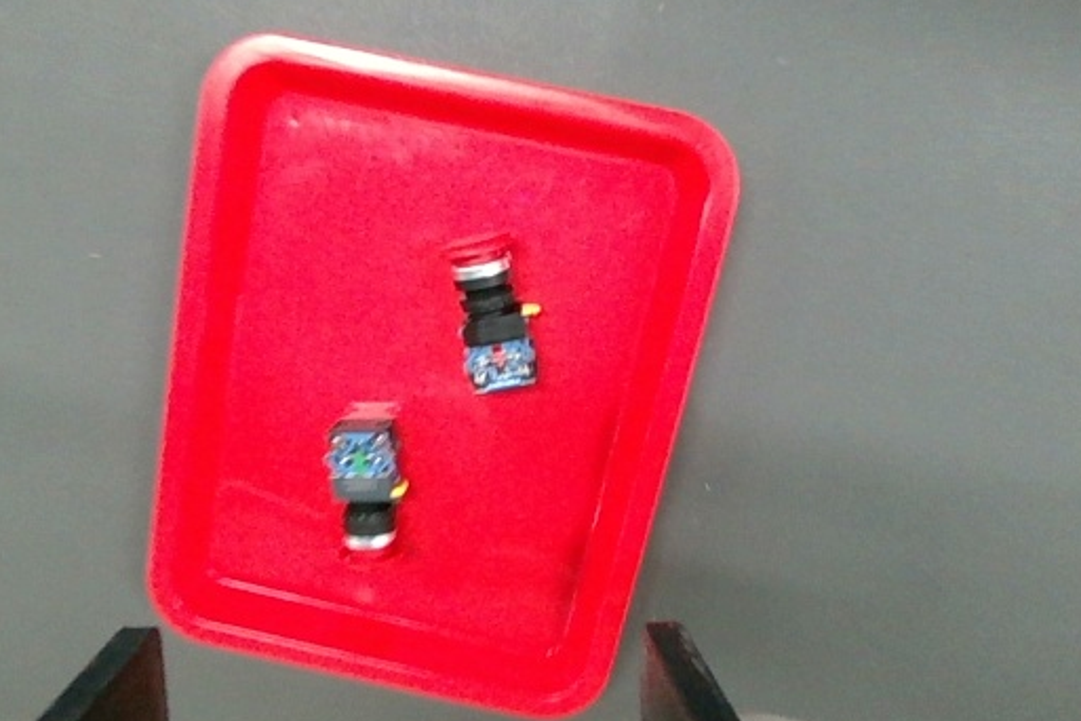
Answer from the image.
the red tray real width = 270 mm.
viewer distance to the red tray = 430 mm.
